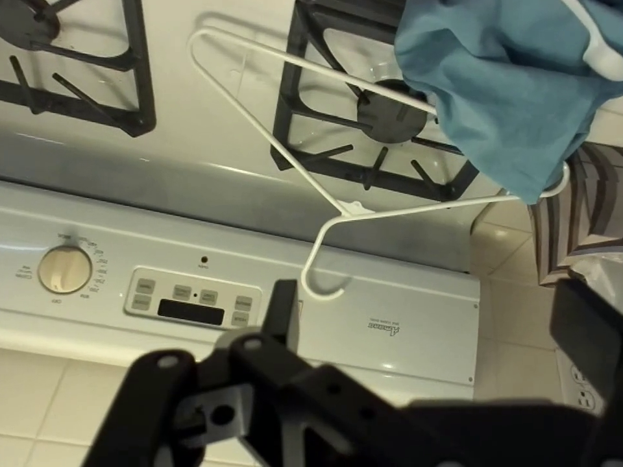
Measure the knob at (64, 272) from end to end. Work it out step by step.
Physical span ≈ 5.3 cm
Endpoints: (64, 246), (64, 293)
Apparent span = 293 − 246 = 47 px
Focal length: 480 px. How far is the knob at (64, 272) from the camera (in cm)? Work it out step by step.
Depth = focal length × physical span / apparent span = 480 × 5.3 / 47 = 54.1 cm
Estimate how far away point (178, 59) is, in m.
0.509
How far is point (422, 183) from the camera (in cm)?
64.5
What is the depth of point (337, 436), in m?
0.081
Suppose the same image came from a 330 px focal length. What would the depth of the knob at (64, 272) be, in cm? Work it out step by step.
Depth = focal length × physical span / apparent span = 330 × 5.3 / 47 = 37.2 cm
